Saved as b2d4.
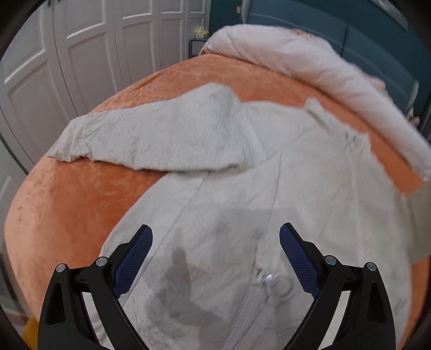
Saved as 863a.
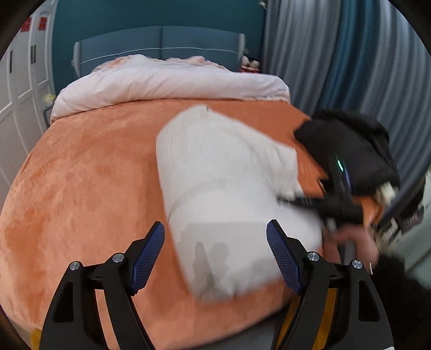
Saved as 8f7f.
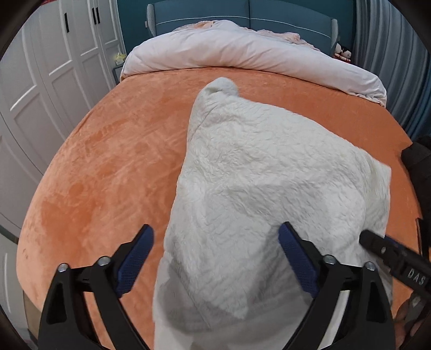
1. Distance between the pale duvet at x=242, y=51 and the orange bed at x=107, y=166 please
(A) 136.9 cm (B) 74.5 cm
B
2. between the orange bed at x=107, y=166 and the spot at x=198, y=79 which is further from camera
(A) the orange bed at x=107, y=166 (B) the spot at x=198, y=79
B
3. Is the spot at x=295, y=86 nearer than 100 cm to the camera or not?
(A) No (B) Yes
B
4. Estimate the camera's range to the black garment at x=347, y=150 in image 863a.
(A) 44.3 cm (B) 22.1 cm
A
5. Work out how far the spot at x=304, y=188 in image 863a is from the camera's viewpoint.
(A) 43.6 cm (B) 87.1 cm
A
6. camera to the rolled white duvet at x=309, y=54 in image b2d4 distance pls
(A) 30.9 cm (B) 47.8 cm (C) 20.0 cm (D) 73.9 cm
B
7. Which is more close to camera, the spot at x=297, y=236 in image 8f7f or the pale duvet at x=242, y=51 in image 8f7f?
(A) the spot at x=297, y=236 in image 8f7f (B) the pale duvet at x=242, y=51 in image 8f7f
A
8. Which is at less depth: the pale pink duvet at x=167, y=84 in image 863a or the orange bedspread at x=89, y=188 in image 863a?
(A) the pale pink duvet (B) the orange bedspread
B
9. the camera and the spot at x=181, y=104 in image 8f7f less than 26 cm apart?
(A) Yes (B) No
B
